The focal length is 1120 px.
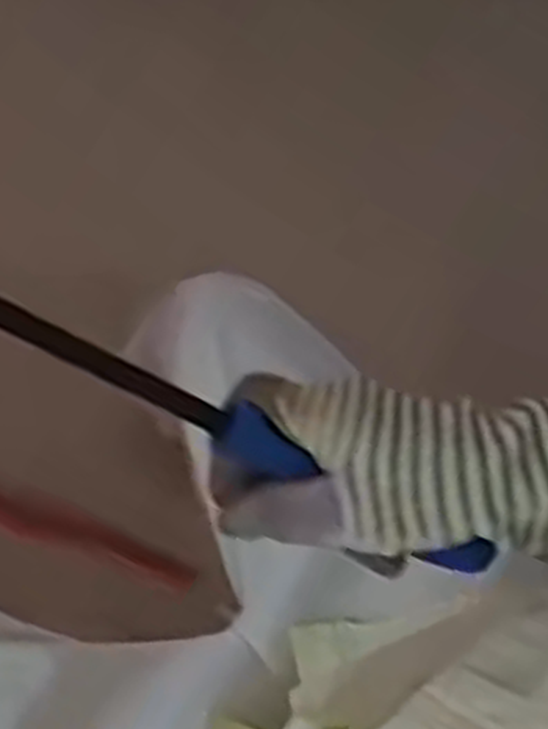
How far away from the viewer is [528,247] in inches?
45.22

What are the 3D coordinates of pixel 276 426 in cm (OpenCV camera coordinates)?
(0.1, 2.3, 41.5)

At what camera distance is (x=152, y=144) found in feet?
3.812

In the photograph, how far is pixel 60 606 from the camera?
1.155 meters

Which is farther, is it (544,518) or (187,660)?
(187,660)

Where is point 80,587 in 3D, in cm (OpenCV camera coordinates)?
(-20.6, 23.7, 116.4)

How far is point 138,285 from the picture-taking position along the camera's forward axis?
1.255 m

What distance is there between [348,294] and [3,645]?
2.256ft

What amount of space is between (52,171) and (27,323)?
0.867 m

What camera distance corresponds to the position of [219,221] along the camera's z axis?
46.89 inches

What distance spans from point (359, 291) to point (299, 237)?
0.087 m

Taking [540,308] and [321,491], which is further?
[540,308]

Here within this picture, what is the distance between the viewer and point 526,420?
41.9 cm

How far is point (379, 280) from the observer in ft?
3.874

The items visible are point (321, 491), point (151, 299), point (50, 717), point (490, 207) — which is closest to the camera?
point (321, 491)

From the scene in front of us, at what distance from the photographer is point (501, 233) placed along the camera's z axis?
3.756ft

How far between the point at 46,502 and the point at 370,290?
41.2cm

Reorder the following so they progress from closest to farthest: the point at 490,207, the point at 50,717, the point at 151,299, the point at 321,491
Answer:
the point at 321,491 → the point at 50,717 → the point at 490,207 → the point at 151,299

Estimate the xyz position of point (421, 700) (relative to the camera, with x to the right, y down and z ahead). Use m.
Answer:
(0.055, 0.124, 0.407)

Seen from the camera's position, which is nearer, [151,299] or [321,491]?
[321,491]

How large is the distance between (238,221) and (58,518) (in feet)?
1.210

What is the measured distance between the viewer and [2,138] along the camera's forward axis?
3.962 ft

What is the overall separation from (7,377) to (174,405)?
92.6 cm
